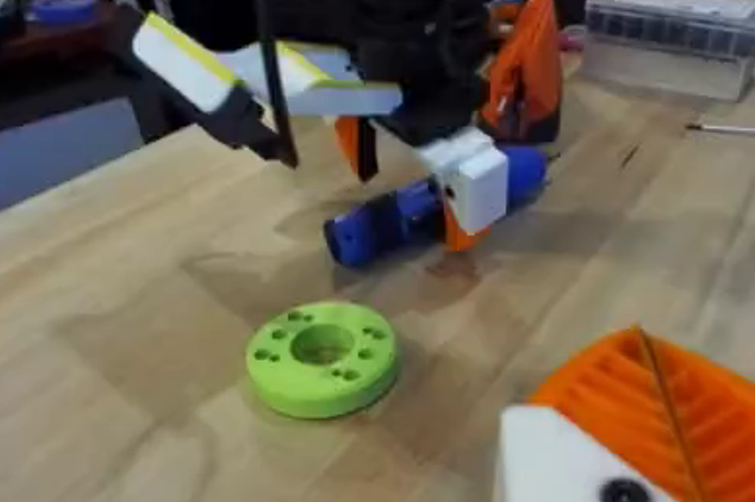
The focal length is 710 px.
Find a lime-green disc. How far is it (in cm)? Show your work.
Position in the image: (322, 353)
Endpoints: (246, 359), (395, 359)
Span in pixels = 395 - 246 = 149 px
True span ≈ 8.7 cm
Distance from the camera = focal length * true span / span in pixels = 710 * 8.7 / 149 = 41.5 cm
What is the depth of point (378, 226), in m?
0.514
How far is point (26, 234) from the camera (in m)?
0.558
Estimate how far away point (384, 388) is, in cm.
41.4
